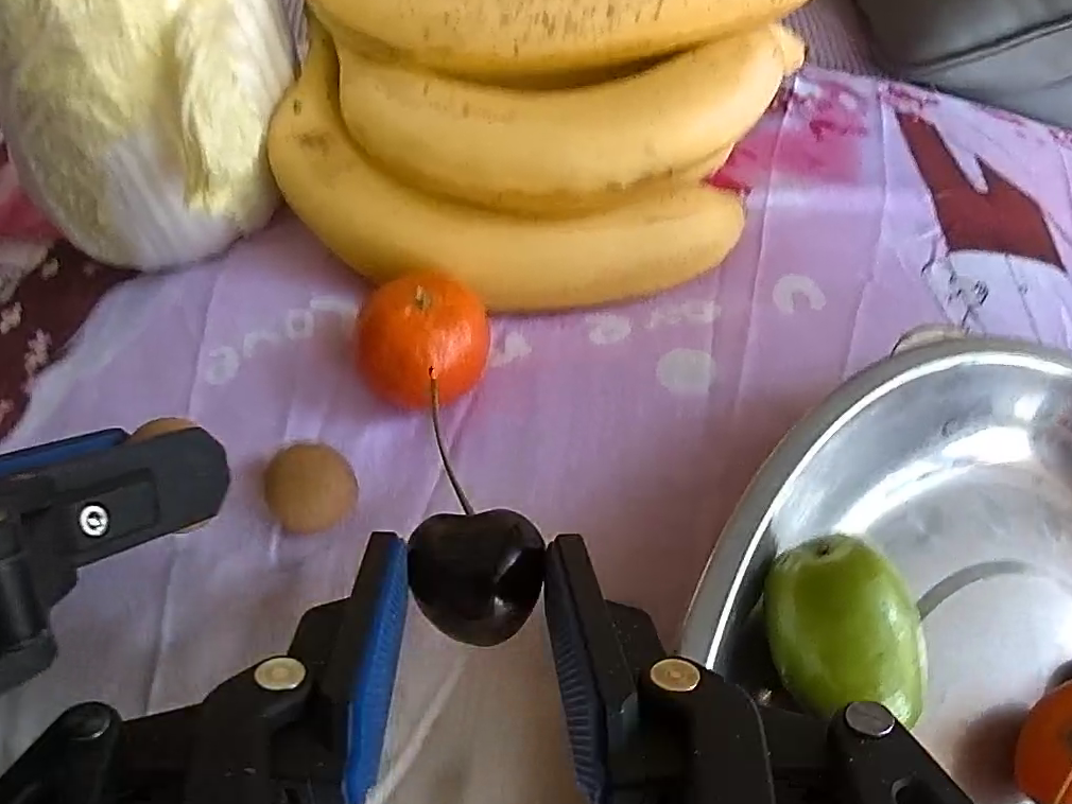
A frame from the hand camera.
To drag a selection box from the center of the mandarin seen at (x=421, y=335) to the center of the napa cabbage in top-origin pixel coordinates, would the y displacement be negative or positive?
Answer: Negative.
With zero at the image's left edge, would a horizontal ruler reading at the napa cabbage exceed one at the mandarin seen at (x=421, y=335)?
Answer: No.
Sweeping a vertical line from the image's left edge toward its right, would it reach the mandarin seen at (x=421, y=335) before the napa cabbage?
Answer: No.
